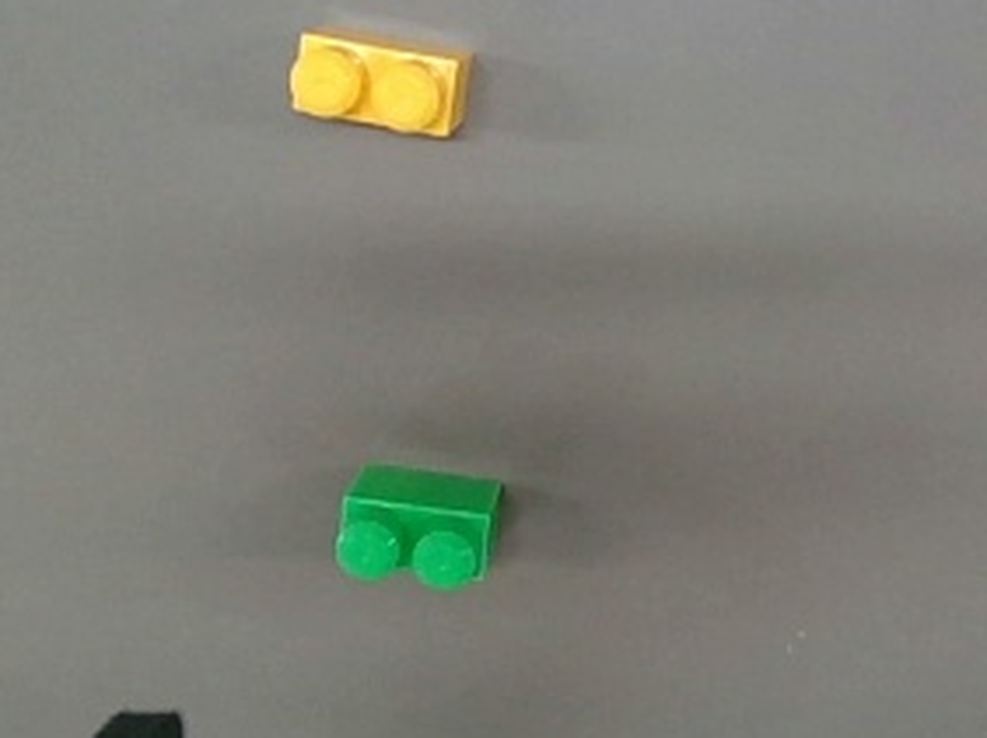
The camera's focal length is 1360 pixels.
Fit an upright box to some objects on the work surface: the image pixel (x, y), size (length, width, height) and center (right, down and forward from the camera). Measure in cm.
- green toy brick: [442, 526], [6.2, 3.1, 5.1], [-2.9, 6.5, 61.0] cm

